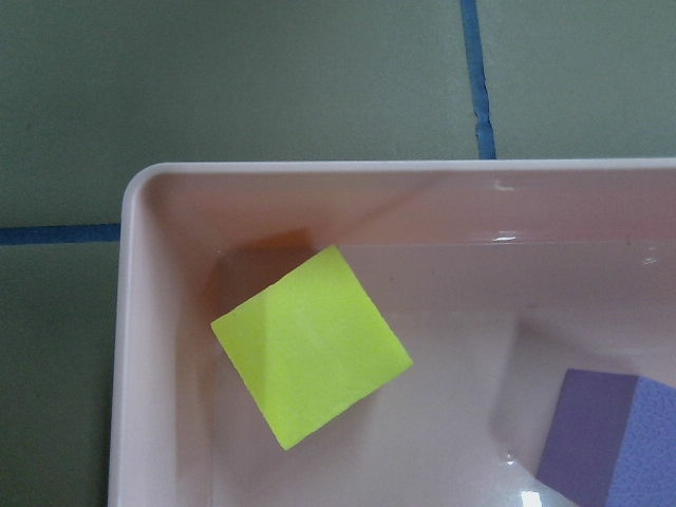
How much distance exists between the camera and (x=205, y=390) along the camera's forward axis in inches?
9.69

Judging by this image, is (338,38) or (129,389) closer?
(129,389)

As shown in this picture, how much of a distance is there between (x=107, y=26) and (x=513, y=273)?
28.2 cm

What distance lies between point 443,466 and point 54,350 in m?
0.215

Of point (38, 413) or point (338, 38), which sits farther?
point (338, 38)

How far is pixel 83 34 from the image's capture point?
29.6cm

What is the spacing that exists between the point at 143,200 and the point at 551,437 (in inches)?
8.86

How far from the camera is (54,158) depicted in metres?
0.282

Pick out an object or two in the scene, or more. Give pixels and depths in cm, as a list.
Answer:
- pink bin (318, 168): 17.5 cm
- upright blue tape strip (477, 79): 29.7 cm
- purple block (607, 437): 20.9 cm
- yellow-green block (312, 342): 20.6 cm
- level blue tape strip (58, 233): 27.4 cm
- desk (233, 95): 29.1 cm

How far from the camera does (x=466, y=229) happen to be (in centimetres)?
25.4

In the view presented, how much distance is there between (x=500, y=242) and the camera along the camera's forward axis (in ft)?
0.900

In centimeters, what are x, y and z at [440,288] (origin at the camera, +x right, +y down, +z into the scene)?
(5.6, 1.8, 27.1)

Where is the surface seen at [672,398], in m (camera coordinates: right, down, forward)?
(0.139, 0.059, 0.203)

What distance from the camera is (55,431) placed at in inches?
10.05

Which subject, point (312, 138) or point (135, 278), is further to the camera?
point (312, 138)

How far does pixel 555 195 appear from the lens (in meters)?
0.206

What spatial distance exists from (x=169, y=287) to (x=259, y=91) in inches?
5.62

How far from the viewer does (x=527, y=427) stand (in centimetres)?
25.8
